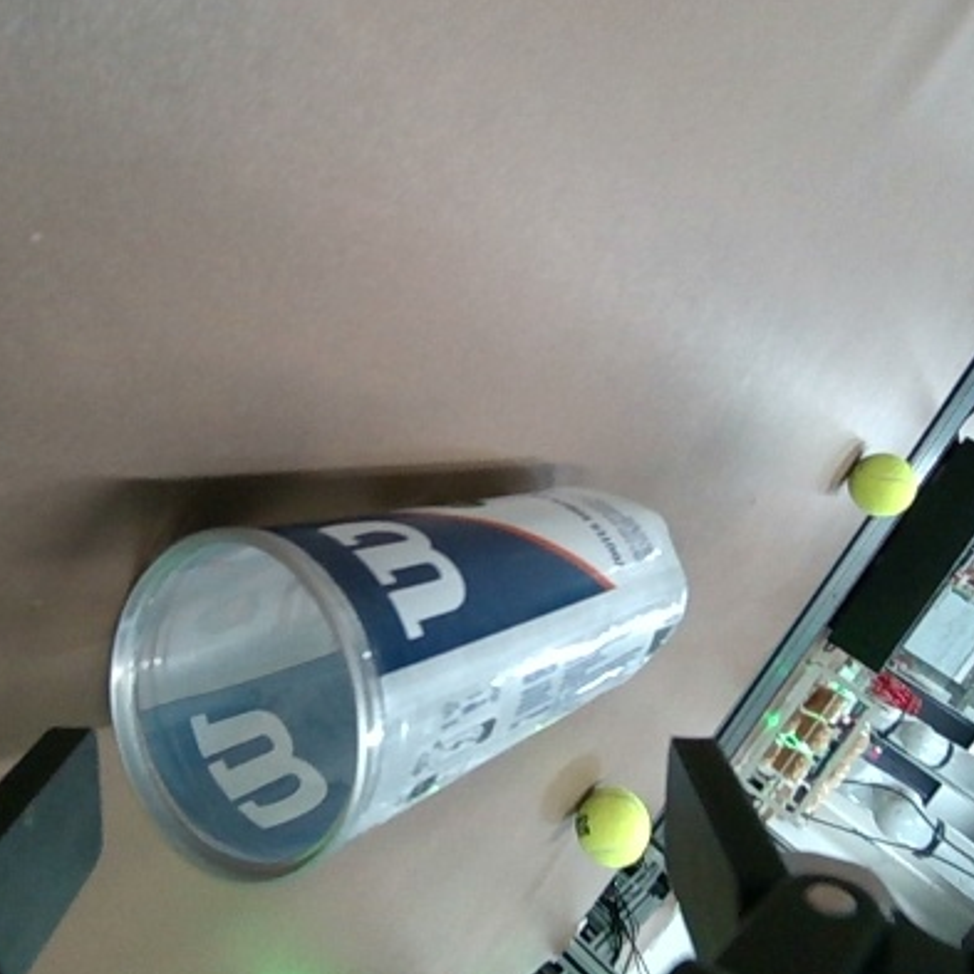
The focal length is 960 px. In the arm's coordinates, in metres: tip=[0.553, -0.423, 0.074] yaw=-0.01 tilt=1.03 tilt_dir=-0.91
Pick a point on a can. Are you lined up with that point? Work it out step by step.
Can: at (313, 675)
Going straight down, the gripper lands at: (114, 528)
Gap right in the picture ≈ 0.013 m
Gap up in the picture ≈ -0.024 m
Picture right, in the arm's axes = (cos(yaw), sin(yaw)) = (cos(-0.01), sin(-0.01)) = (1.000, -0.010)
Picture up, in the arm's axes = (-sin(yaw), cos(yaw)) = (0.010, 1.000)
Move = gap right × picture right + gap up × picture up = 0.013 × (1.000, -0.010) + (-0.024) × (0.010, 1.000) = (0.013, -0.024) m
New position = tip + move = (0.553, -0.423) + (0.013, -0.024) = (0.566, -0.447) m
Length of the move = √(0.013² + (-0.024)²) = 0.027 m
Lined up (within 0.02 m)? 0.027 ≥ 0.02, so no
